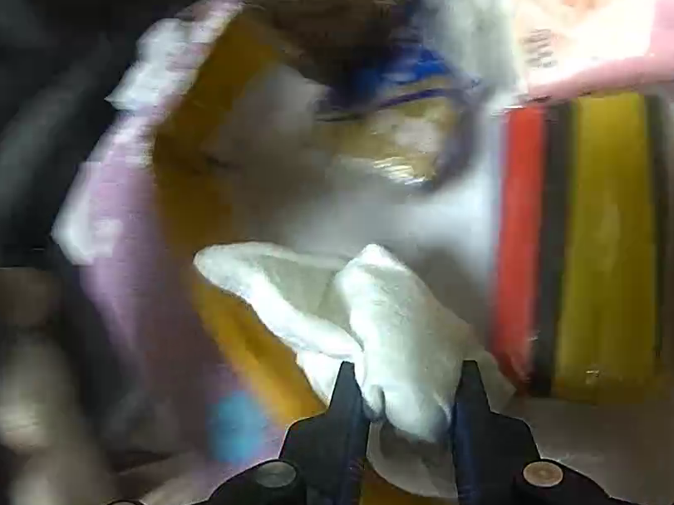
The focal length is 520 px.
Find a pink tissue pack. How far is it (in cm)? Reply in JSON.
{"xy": [637, 12], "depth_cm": 11.4}
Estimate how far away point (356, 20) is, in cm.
12.6
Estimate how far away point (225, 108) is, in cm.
19.7
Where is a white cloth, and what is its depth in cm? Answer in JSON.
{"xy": [364, 312], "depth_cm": 11.5}
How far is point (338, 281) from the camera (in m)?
0.12
